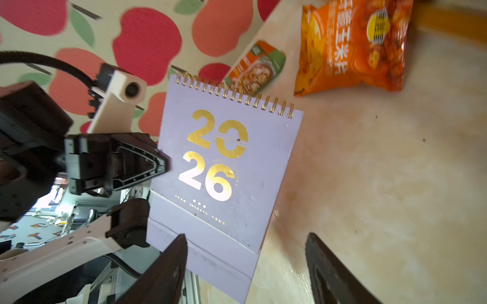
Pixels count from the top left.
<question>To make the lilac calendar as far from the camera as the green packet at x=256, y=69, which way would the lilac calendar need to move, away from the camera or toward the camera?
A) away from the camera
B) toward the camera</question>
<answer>A) away from the camera</answer>
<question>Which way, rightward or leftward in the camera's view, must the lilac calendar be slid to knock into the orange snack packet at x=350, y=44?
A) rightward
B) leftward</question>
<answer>A) rightward</answer>
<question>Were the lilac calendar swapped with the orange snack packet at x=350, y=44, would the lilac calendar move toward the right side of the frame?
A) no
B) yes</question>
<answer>B) yes</answer>
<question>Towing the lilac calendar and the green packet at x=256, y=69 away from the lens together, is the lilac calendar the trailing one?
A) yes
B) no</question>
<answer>A) yes</answer>
